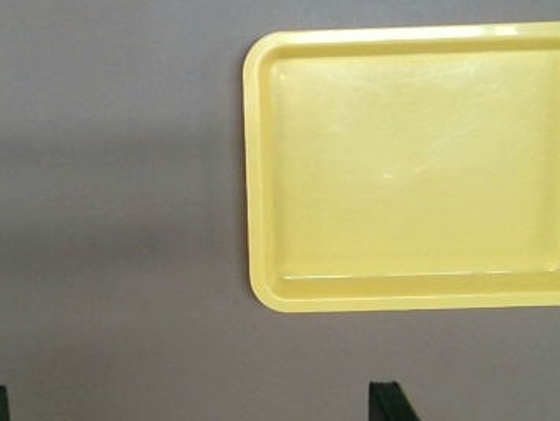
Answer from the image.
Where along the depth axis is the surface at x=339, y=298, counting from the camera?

59.5 cm

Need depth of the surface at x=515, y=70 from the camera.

57.6 cm

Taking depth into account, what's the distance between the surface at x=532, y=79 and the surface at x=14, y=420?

62.5 cm

